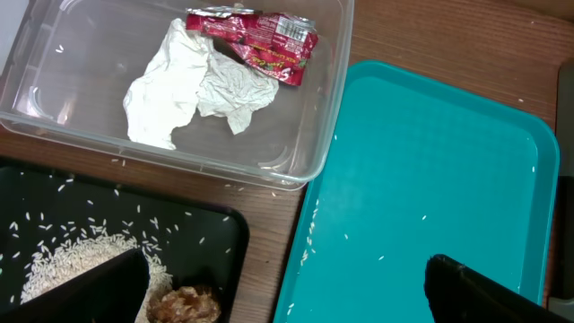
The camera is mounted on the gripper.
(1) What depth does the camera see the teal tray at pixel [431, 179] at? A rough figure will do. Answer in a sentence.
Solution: Along the camera's viewing axis, the teal tray at pixel [431, 179] is 35 cm out.
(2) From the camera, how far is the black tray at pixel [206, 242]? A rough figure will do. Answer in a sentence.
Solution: The camera sees the black tray at pixel [206, 242] at a depth of 31 cm.
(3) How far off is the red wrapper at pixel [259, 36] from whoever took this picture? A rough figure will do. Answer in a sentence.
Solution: The red wrapper at pixel [259, 36] is at a depth of 31 cm.
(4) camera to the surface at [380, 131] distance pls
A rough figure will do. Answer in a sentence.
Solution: The photo places the surface at [380, 131] at a depth of 35 cm.
